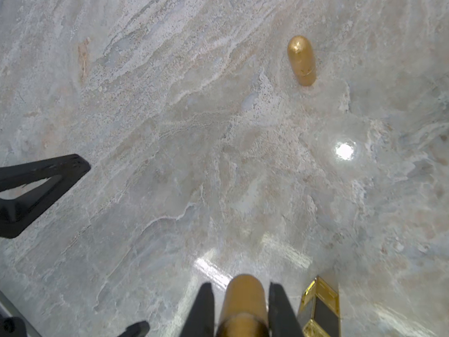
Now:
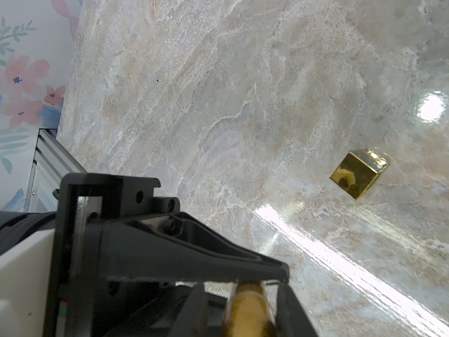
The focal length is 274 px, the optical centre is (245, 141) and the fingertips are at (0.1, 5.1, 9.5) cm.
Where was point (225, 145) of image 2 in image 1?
[163, 249]
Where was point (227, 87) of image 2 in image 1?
[169, 183]
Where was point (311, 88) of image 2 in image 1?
[262, 202]
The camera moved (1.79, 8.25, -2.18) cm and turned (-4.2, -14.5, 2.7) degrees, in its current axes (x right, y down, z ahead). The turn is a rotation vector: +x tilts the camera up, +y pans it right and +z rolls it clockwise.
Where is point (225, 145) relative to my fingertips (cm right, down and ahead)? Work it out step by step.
Match in image 1: (163, 249)
Lens distortion: small, but non-square pixels can throw off triangulation
Depth by eye ≈ 33.2 cm
Right of the camera = (x − centre x) × depth ÷ focal length = (225 − 245) × 33.2 ÷ 274 = -2.4 cm
Down from the camera = (y − centre y) × depth ÷ focal length = (145 − 141) × 33.2 ÷ 274 = 0.5 cm
From the fingertips = (right, down, depth) − fingertips = (-2.4, 0.5, 33.2) − (0.1, 5.1, 9.5) = (-2.5, -4.6, 23.7) cm
Would the fingertips close on that exact spot? no
